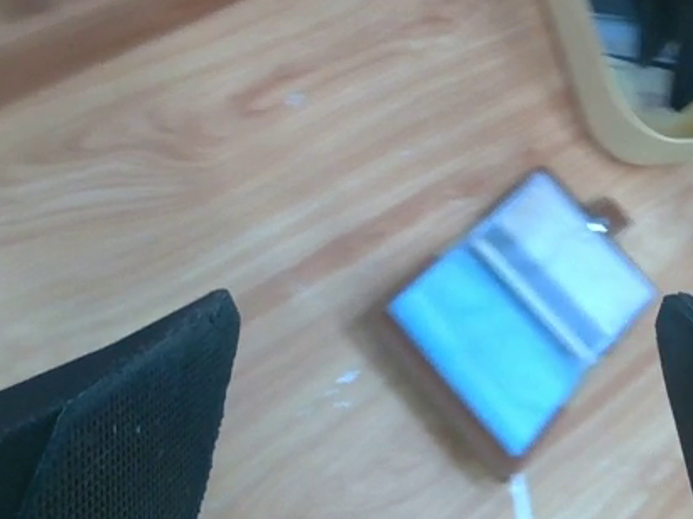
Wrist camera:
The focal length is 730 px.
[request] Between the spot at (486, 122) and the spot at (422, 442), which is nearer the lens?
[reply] spot at (422, 442)
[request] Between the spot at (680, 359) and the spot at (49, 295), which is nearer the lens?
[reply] spot at (680, 359)
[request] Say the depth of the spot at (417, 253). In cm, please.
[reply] 38.8
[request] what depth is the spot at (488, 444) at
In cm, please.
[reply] 34.4
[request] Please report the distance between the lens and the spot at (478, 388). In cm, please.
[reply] 34.8
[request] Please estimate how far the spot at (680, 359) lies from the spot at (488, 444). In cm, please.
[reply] 23.0
